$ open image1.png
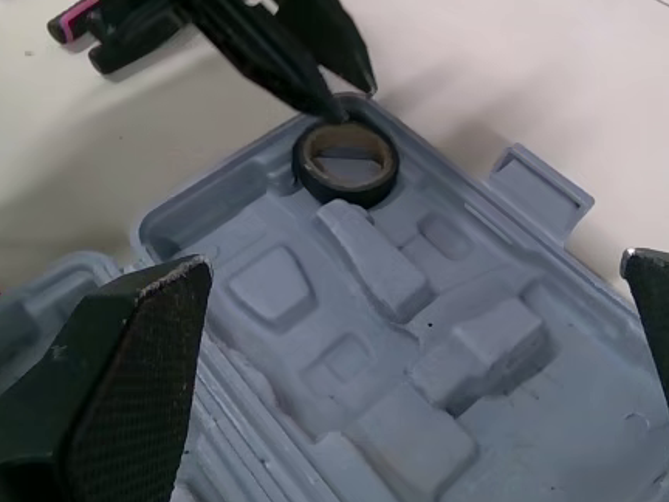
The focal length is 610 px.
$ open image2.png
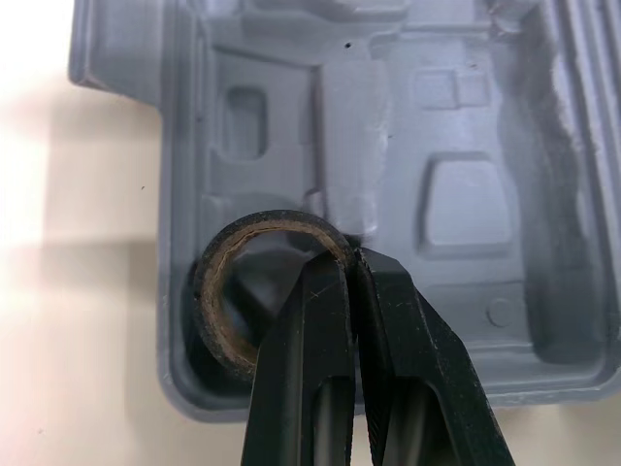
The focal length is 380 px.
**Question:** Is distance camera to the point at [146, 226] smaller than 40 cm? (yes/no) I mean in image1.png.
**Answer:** yes

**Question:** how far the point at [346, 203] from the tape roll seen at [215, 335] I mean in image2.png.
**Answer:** 4.8 cm

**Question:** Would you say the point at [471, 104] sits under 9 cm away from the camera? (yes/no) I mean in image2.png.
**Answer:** no

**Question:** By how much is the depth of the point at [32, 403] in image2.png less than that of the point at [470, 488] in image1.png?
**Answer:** 8.6 cm

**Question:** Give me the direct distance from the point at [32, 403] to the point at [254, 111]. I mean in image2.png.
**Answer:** 10.4 cm

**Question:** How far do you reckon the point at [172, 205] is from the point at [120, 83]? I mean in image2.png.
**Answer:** 3.4 cm

